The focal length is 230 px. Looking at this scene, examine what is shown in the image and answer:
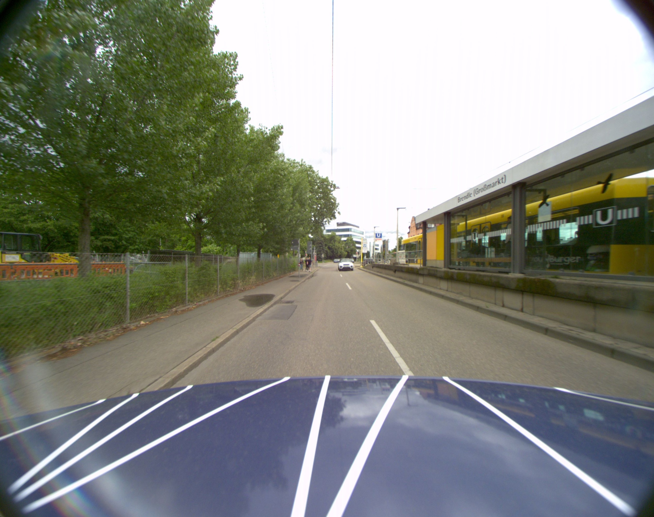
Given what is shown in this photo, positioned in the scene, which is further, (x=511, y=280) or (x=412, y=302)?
(x=412, y=302)

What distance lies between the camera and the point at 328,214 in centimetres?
4251

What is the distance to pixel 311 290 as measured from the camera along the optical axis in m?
12.4

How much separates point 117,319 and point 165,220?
8.25ft

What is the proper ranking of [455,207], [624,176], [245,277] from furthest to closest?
[245,277] → [455,207] → [624,176]

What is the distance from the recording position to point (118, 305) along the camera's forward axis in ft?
17.8

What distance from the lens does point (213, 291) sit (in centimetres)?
877

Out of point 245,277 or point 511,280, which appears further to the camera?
point 245,277

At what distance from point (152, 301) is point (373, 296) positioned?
788 cm

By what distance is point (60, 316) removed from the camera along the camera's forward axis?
13.3 feet

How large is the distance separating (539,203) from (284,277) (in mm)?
17301

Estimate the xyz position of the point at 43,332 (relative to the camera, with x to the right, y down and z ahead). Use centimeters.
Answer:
(-463, 115, 373)

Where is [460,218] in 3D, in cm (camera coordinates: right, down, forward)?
(556, -179, 964)

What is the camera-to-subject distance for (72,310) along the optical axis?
4.11m

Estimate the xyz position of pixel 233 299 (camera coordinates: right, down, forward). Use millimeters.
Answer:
(-3850, 1556, 9321)

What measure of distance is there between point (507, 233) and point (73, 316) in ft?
35.8

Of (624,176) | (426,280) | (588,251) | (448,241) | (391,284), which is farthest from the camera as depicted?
(391,284)

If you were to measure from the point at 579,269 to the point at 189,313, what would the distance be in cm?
1141

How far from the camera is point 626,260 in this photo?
5783 millimetres

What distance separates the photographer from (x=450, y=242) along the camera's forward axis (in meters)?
9.23

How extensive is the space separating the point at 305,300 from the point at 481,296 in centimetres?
626

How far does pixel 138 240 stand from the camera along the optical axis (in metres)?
34.6

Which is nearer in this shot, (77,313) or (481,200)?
(77,313)
